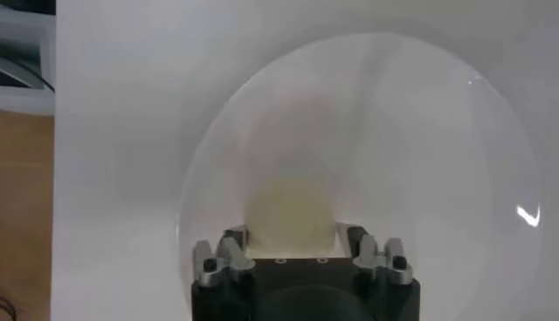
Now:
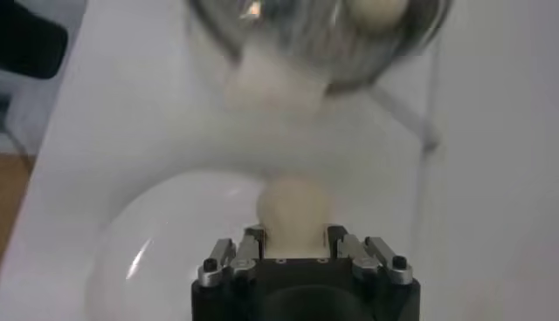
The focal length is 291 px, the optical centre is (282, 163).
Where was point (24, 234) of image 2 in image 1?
[89, 170]
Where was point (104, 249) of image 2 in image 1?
[213, 175]
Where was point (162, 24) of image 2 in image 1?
out of view
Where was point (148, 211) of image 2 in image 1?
[267, 101]
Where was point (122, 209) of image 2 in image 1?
[223, 107]
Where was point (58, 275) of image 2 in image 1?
[158, 225]
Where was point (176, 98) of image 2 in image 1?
out of view
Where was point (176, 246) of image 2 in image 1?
[324, 154]
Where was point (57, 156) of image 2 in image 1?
[94, 32]
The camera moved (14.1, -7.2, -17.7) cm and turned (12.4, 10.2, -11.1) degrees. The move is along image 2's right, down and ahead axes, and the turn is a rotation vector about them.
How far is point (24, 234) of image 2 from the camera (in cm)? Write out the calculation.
In image 1: (89, 170)
Lens distortion: small
With the camera's turn undone = (89, 170) rotated by (-12.4, -10.2, 11.1) degrees = (-4, 190)
Parallax in y = 190 - 234 = -44 px
Pixels from centre = 190 - 163 = 27 px
Depth = (focal length * move down - pixels from centre * move ahead) / parallax = (291 * (-7.2) - 27 * (-17.7)) / (-44) = (-2095.2 - (-477.9)) / (-44) = -1617.3 / (-44) = 36.8 cm
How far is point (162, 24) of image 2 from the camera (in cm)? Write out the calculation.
In image 1: out of view, so can't triangulate
Depth by eye: about 44.7 cm
